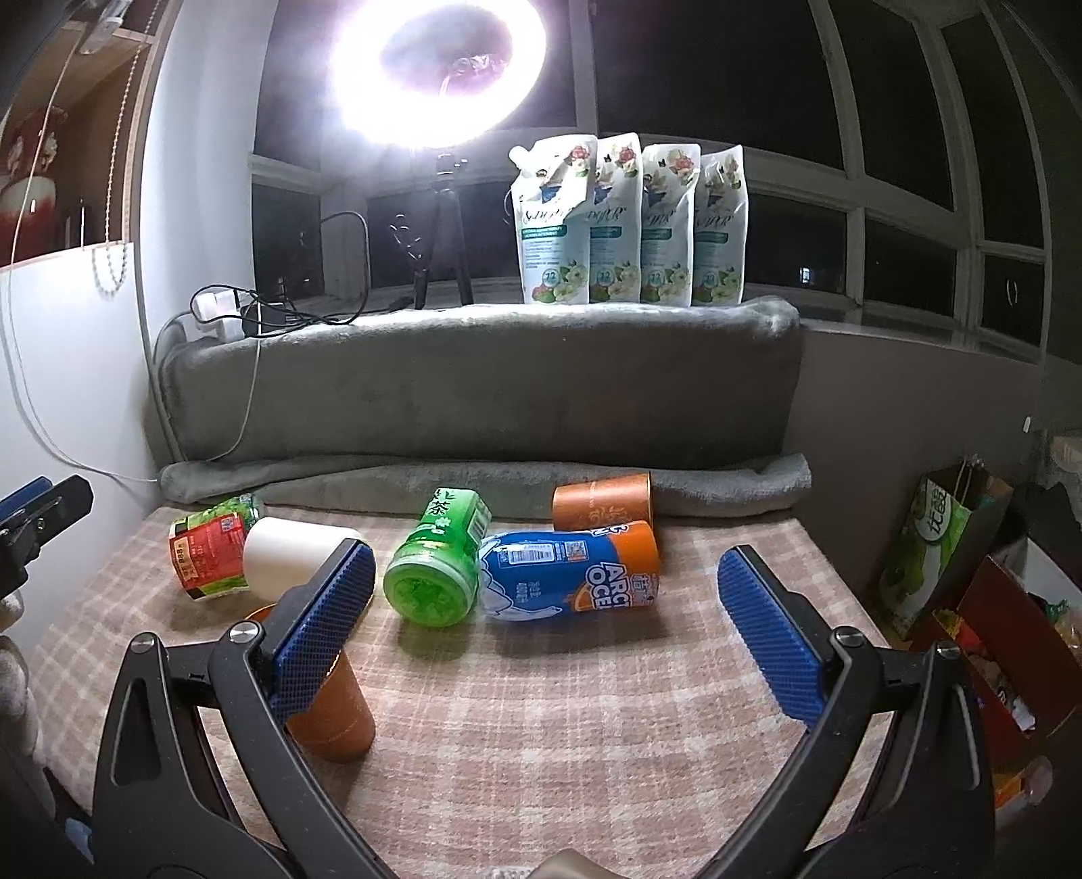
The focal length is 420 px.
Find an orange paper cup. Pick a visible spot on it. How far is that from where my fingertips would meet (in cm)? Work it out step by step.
Where the fingertips would meet: at (546, 542), depth ≈ 12.9 cm
Orange paper cup: at (606, 502), depth ≈ 33.2 cm
Forward = object depth − fingertip depth = 33.2 − 12.9 = 20.3 cm
Right of the fingertips ≈ 5.0 cm
Down from the fingertips ≈ 2.3 cm
Distance = √(forward² + right² + down²) = √(20.3² + 5.0² + 2.3²) = 21.0 cm
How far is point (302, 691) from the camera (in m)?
0.063
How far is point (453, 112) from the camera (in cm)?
38.9
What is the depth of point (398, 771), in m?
0.163
